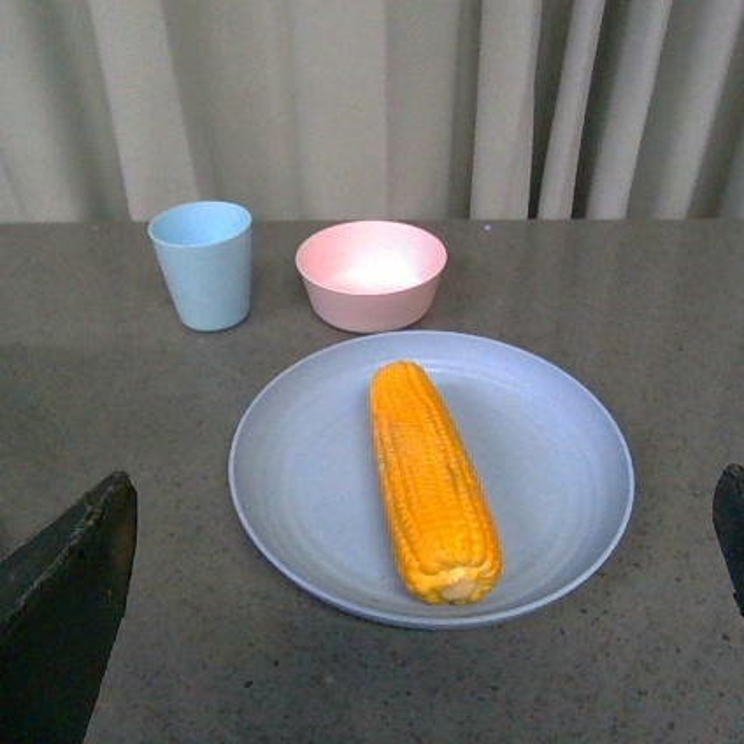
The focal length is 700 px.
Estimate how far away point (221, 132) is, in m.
0.685
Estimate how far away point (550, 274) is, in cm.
61.2
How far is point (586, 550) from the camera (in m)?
0.346
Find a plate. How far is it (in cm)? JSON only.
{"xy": [546, 446], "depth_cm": 42.0}
